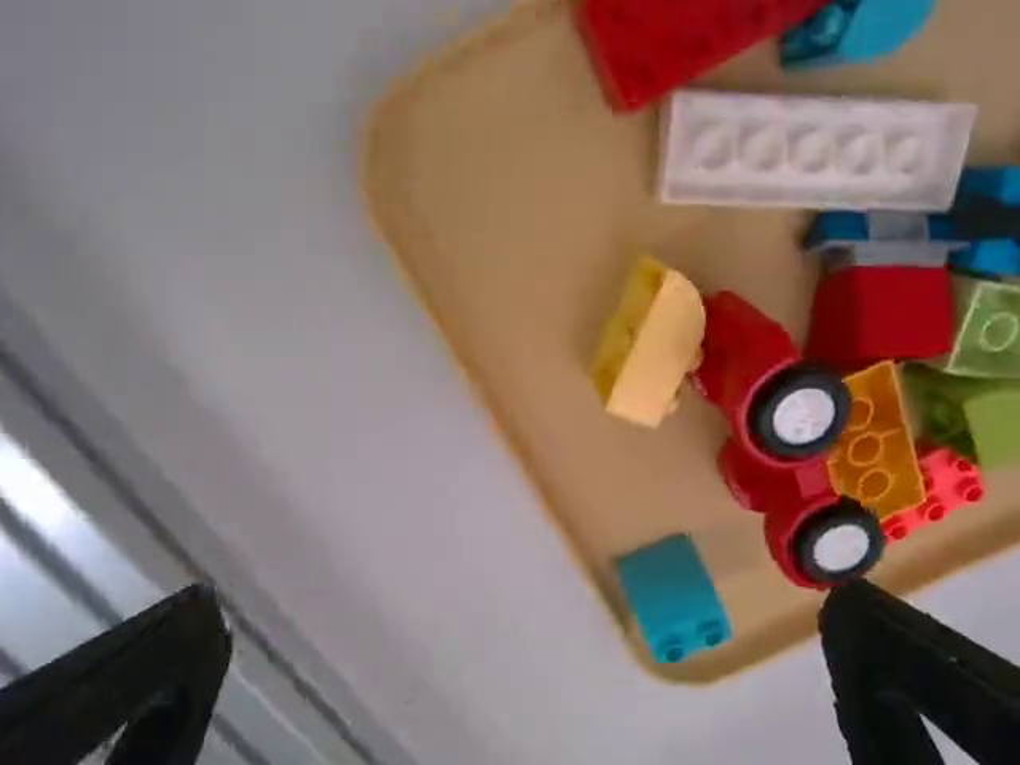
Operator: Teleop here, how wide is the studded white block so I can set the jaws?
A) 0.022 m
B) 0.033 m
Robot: B) 0.033 m
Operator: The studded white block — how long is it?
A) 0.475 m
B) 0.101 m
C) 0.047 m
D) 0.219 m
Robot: B) 0.101 m
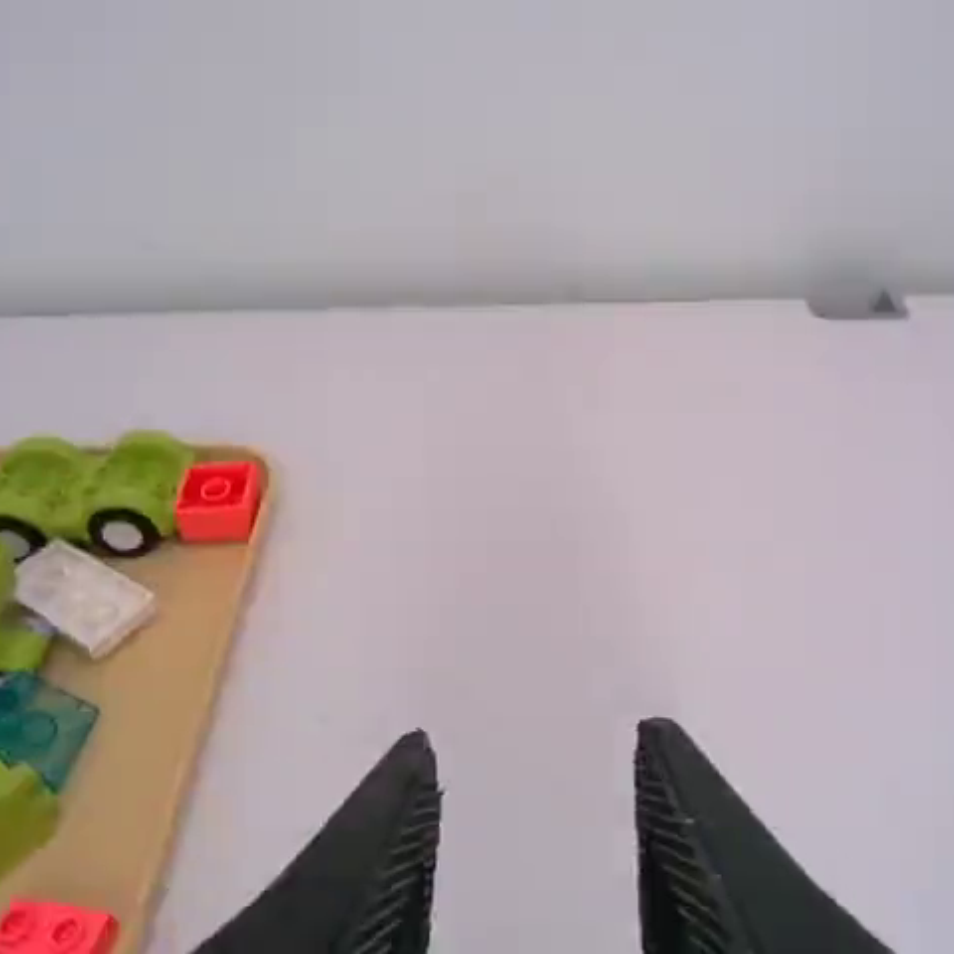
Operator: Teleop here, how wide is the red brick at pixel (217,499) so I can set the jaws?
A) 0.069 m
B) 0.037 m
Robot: B) 0.037 m
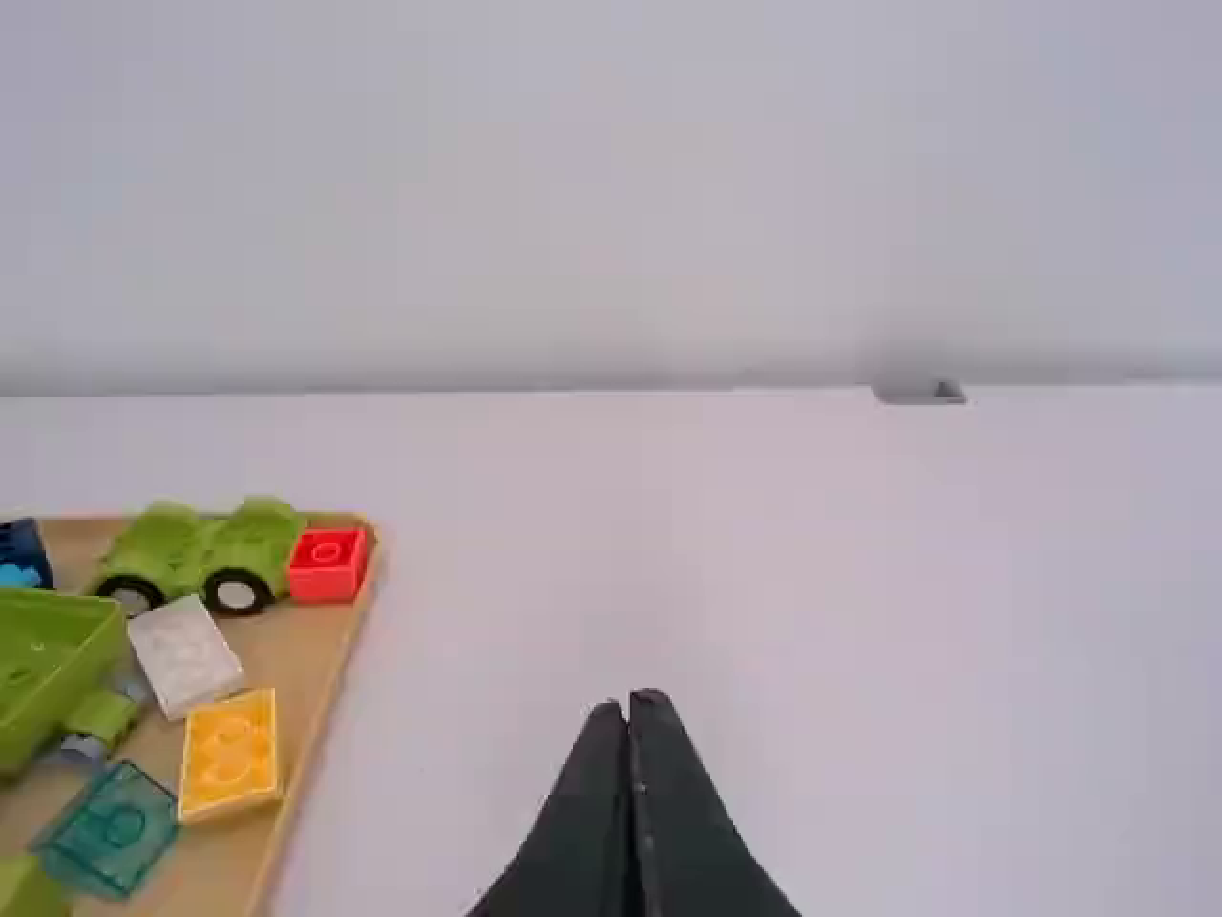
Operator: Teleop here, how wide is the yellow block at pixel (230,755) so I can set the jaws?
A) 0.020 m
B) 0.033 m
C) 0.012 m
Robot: B) 0.033 m
